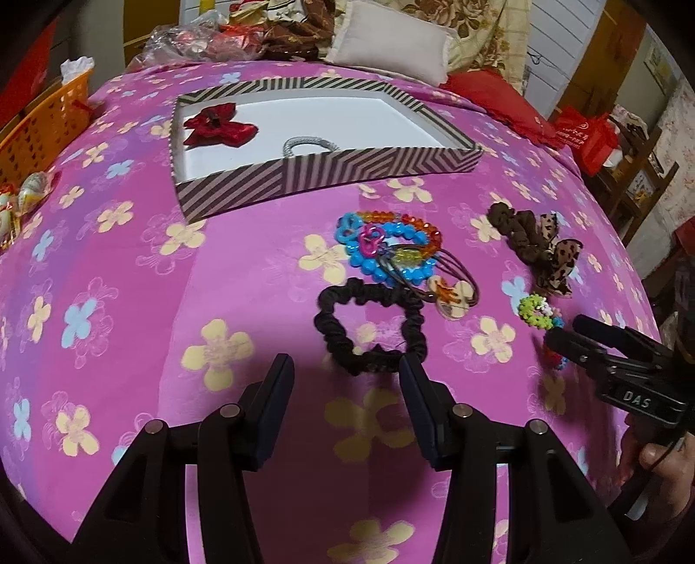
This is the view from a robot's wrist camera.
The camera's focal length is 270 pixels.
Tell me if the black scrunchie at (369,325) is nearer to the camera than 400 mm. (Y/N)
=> Y
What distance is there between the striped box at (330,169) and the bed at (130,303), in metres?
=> ~0.178 m
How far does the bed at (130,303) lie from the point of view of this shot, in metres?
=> ~0.132 m
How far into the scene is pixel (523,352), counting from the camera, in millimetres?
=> ~172 mm
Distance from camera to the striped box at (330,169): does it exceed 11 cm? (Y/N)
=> Y
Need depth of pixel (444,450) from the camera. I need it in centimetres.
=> ~6.2 cm
